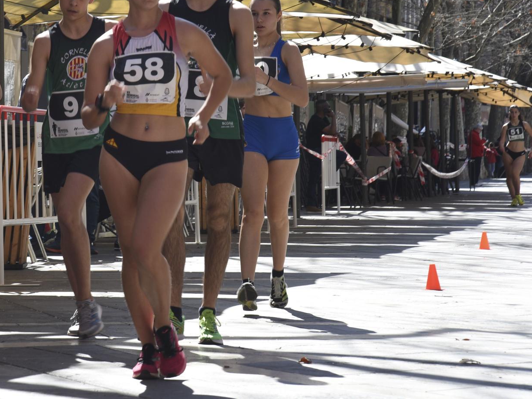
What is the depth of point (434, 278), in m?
17.937
